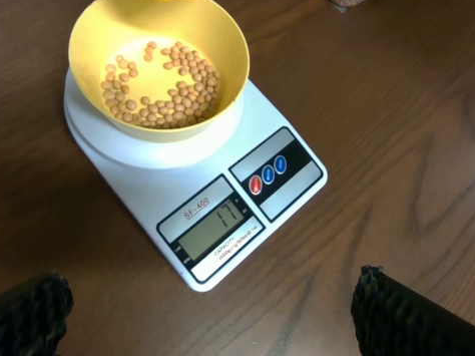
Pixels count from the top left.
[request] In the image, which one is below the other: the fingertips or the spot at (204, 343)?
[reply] The spot at (204, 343).
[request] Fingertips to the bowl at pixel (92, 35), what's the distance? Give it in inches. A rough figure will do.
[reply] 8 inches.
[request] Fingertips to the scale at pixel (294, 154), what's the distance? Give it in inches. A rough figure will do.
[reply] 8 inches.
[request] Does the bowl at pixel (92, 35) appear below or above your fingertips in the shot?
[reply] Above.
